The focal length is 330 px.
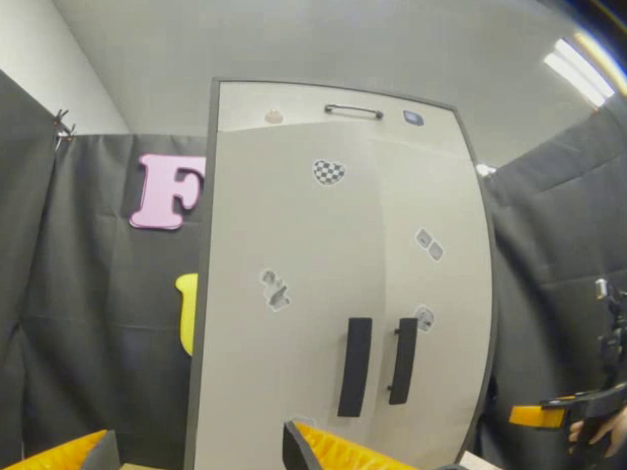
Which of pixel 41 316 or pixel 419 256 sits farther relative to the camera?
pixel 41 316

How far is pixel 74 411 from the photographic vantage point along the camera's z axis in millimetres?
633

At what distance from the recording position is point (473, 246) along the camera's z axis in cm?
51.4

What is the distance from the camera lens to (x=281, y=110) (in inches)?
22.91

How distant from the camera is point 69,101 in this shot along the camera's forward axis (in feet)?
4.905

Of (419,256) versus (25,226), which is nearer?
(419,256)

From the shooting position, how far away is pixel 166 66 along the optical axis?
1988mm

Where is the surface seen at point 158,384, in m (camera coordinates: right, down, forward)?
(-0.427, 0.503, 0.773)

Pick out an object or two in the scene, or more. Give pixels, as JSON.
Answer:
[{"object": "white cabinet", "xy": [320, 324]}, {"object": "black handles", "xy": [356, 367]}]

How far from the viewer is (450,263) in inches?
19.36

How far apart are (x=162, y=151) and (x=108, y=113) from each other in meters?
1.654

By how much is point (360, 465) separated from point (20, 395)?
1.037 m

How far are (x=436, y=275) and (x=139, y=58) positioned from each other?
248.6cm

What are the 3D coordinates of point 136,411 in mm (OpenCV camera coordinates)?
(-486, 604, 718)

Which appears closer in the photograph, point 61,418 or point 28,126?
point 61,418

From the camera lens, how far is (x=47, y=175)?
865mm

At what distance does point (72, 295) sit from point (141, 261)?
0.256 meters

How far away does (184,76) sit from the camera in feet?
7.009
